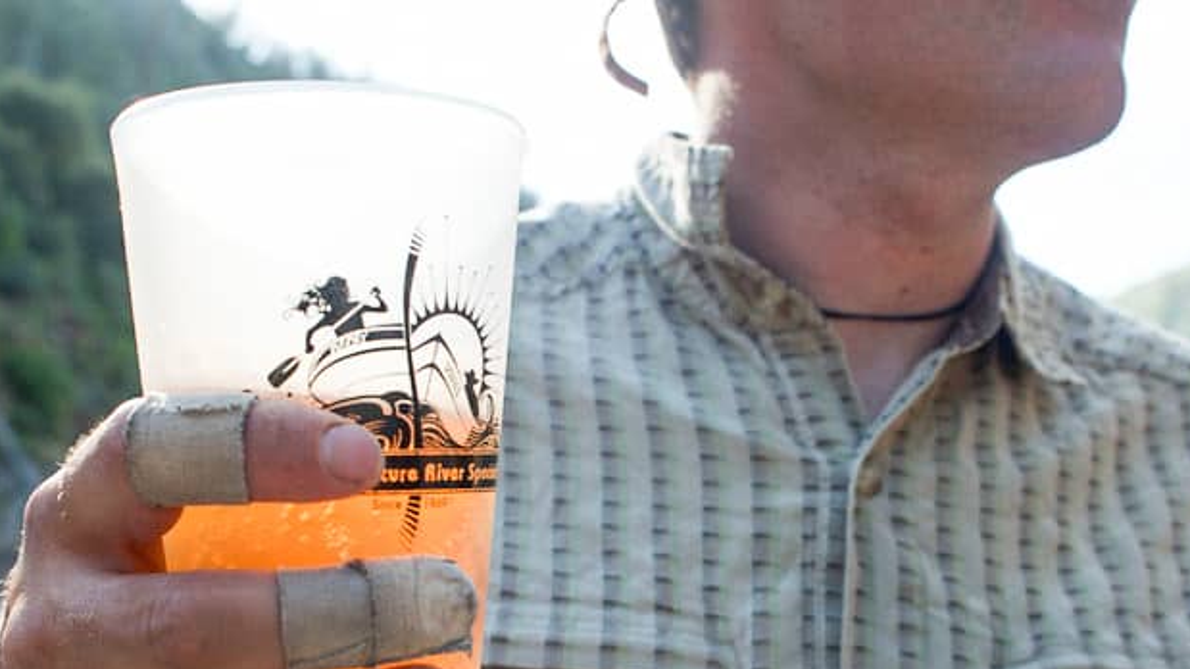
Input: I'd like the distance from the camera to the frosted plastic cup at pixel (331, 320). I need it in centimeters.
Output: 39.5 cm
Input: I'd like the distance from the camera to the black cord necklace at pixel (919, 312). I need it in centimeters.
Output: 67.4 cm
